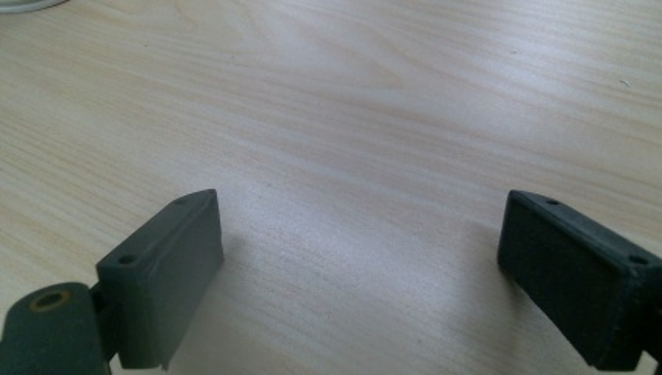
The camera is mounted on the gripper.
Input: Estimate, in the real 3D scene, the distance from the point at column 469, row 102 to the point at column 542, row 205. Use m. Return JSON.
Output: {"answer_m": 0.066}
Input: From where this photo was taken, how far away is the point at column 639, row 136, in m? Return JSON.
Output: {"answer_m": 0.124}
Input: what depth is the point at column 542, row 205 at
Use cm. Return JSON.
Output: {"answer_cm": 7.8}
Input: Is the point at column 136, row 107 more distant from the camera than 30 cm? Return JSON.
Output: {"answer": false}
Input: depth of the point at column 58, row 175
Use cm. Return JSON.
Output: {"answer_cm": 11.6}
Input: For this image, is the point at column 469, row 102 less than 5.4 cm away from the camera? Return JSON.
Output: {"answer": false}
